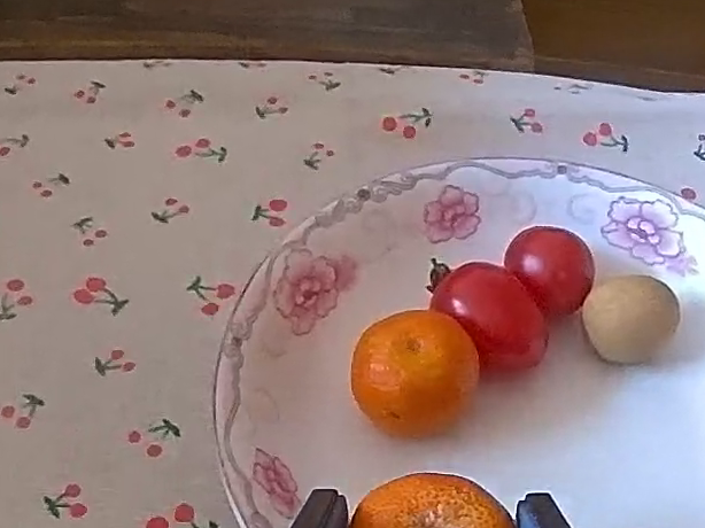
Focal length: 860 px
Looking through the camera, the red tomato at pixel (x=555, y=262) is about 257 millimeters away.
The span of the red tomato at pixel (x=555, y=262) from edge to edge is 28 millimeters.
